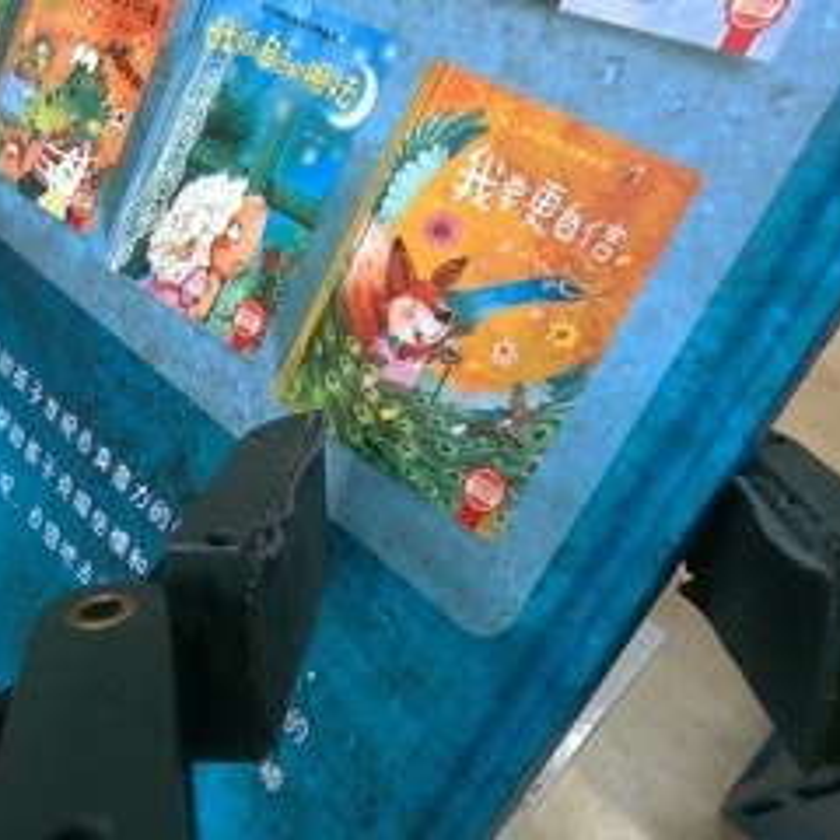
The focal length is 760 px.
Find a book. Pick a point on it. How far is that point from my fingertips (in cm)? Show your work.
Where the fingertips would meet: pixel (505, 464), depth ≈ 11.2 cm
Book: pixel (523, 211), depth ≈ 8.5 cm
Forward = object depth - fingertip depth = 8.5 - 11.2 = -2.7 cm
Right of the fingertips ≈ 0.0 cm
Down from the fingertips ≈ -3.0 cm
Straight-line distance = √(forward² + right² + down²) = √((-2.7)² + 0.0² + (-3.0)²) = 4.0 cm
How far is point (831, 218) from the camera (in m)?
0.070
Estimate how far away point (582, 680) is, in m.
0.083
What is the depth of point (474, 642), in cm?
8.8
